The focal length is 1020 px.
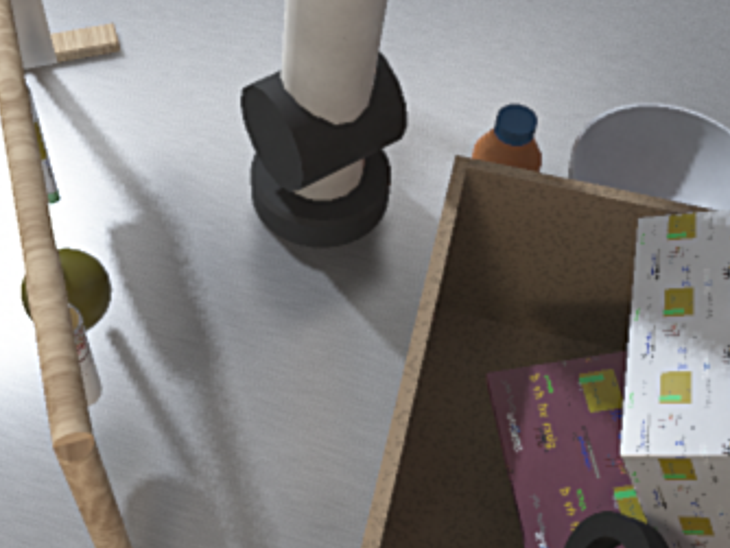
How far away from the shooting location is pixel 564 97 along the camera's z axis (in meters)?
0.941

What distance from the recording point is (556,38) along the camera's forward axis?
986 mm

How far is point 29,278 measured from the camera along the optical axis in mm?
476

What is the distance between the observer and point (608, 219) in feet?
2.194

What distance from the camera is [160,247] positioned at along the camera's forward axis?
2.679ft

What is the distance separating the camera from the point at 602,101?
940 millimetres

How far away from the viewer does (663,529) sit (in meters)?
0.548

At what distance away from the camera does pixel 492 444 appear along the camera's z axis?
733 millimetres

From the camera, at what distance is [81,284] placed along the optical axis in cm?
62.4
